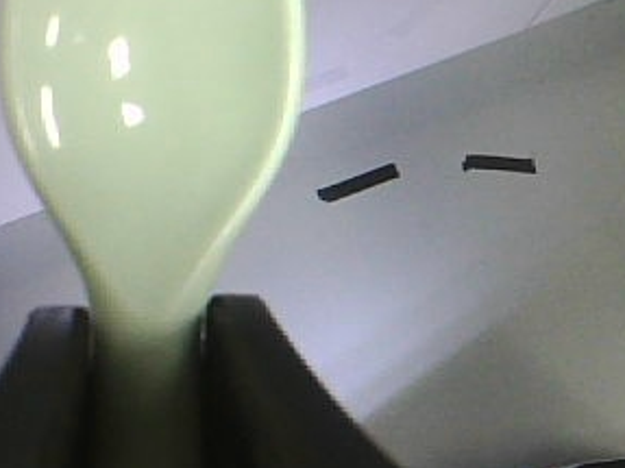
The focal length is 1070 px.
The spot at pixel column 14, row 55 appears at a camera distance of 11.9 centimeters.
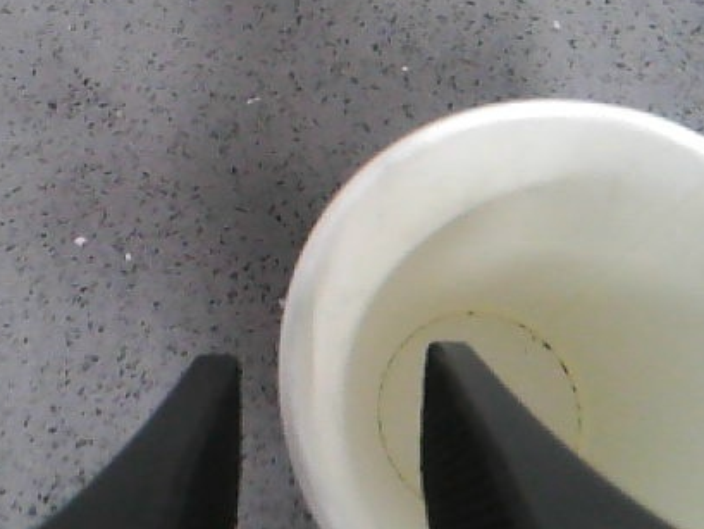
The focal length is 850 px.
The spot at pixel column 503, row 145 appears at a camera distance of 15.2 centimeters.
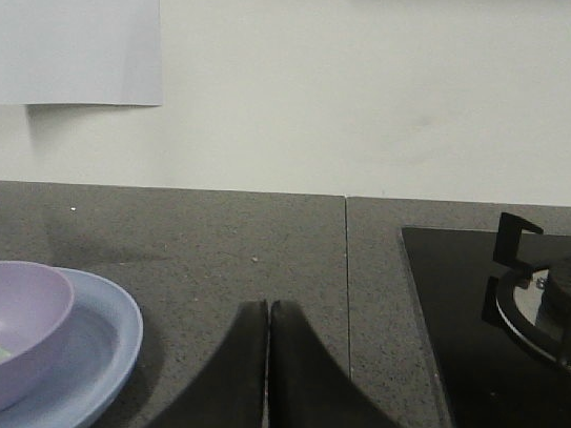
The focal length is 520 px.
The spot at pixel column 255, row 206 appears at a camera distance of 62.3 centimeters.
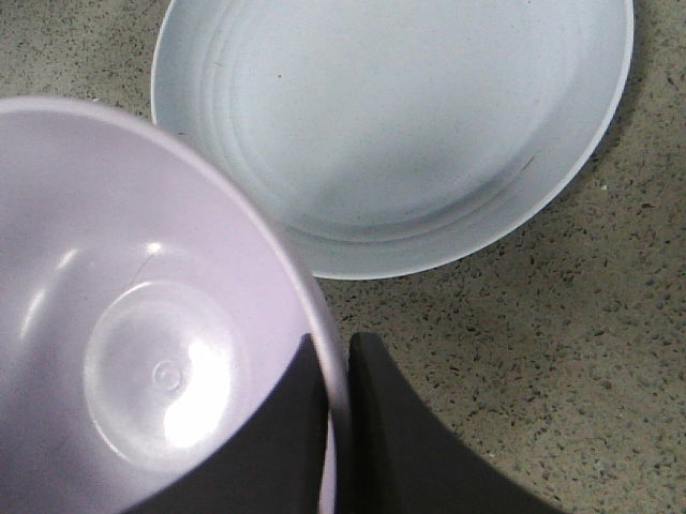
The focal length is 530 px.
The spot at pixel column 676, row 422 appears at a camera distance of 19.3 centimeters.
